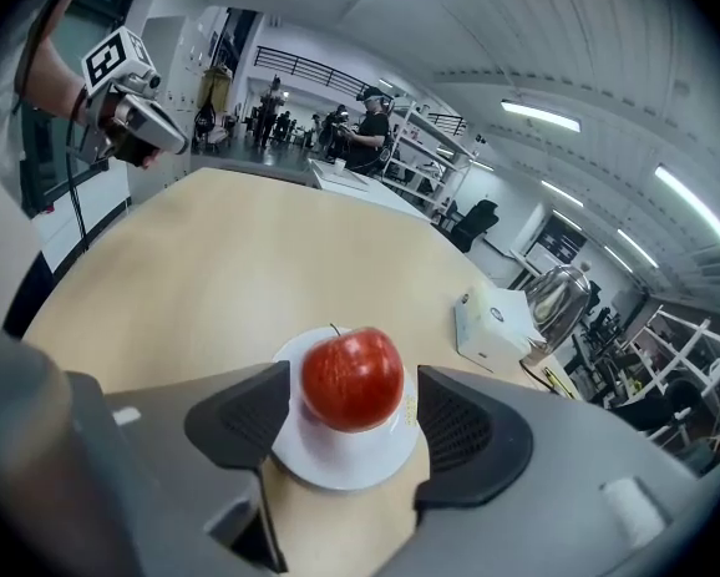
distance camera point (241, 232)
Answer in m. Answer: roughly 0.293 meters
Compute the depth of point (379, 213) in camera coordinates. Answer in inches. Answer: roughly 26.3 inches
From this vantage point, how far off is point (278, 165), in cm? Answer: roughly 259.9 centimeters
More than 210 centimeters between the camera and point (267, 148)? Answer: yes
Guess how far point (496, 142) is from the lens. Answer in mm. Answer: roughly 3228 millimeters
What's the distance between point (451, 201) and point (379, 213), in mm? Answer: roughly 3838 millimeters
